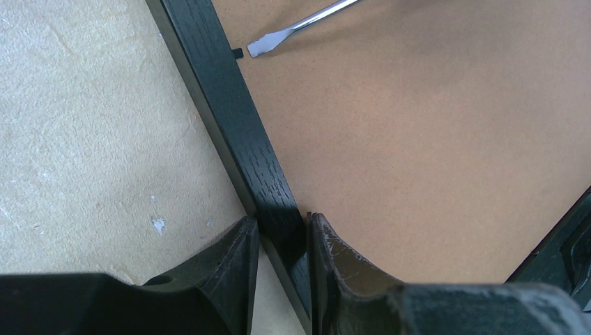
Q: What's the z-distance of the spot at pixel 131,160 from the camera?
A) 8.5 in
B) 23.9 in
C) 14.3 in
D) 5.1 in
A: D
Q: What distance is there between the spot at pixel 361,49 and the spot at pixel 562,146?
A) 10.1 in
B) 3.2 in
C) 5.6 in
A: A
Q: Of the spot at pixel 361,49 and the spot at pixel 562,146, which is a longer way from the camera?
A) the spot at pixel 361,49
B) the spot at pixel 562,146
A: B
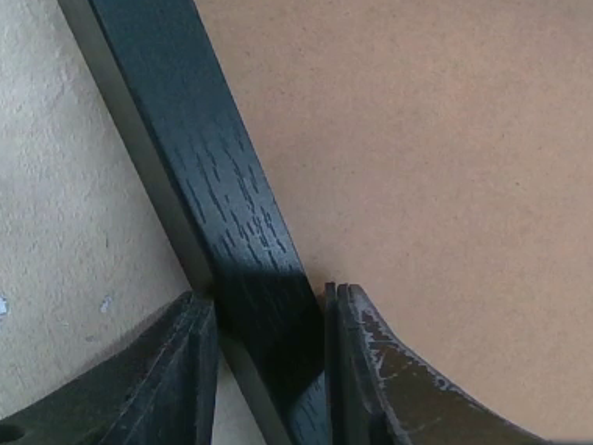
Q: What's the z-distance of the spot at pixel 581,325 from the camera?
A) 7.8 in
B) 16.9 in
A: A
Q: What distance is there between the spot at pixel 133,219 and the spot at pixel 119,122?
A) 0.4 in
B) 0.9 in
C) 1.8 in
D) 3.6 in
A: B
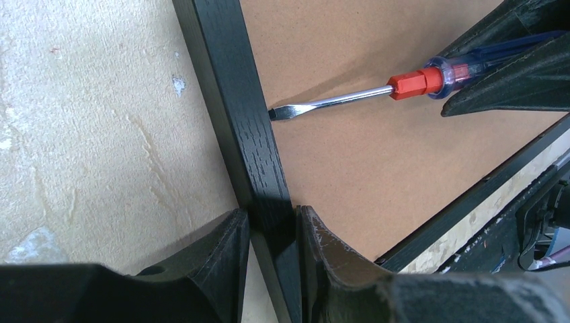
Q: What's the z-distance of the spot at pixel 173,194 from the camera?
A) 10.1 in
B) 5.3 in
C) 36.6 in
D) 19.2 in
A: B
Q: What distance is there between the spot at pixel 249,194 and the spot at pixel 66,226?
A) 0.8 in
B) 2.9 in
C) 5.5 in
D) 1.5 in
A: B
